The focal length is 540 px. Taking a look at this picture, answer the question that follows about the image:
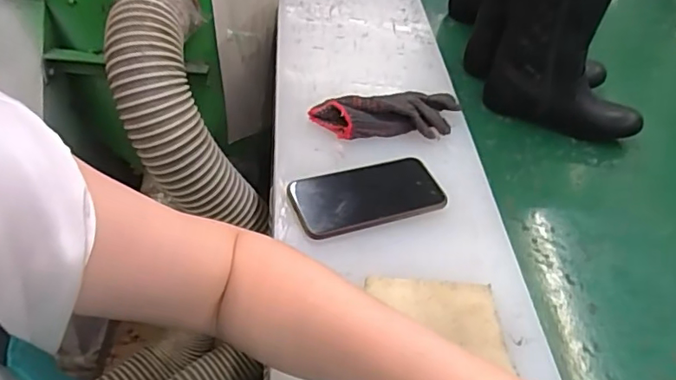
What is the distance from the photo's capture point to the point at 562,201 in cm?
68.5

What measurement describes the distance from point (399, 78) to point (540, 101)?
0.21 m

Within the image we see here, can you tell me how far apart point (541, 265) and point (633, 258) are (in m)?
0.12

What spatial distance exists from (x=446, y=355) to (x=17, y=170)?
0.22 metres

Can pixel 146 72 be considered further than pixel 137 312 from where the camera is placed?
Yes

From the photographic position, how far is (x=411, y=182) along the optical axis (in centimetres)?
57.5

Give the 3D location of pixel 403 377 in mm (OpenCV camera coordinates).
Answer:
(35, 100, 288)

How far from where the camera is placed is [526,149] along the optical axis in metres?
0.76

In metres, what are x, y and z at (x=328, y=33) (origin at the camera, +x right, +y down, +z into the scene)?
(-0.015, -0.232, 0.803)

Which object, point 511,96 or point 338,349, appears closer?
point 338,349

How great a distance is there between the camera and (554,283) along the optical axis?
59.2cm

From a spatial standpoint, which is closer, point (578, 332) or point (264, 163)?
point (578, 332)

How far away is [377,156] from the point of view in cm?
60.7

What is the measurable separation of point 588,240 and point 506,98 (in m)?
0.26

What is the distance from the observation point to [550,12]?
73.4cm

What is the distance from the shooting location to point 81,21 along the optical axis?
2.877 feet

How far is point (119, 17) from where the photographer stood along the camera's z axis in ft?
2.46

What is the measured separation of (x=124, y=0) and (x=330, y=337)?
0.64 metres

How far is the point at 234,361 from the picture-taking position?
1138mm

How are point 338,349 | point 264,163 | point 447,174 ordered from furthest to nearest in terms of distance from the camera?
point 264,163 > point 447,174 > point 338,349

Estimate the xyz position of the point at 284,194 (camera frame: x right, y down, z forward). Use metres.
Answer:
(-0.055, 0.005, 0.557)

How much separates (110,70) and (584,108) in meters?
0.65

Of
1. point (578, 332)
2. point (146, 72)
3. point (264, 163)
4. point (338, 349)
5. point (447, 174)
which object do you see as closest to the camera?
point (338, 349)
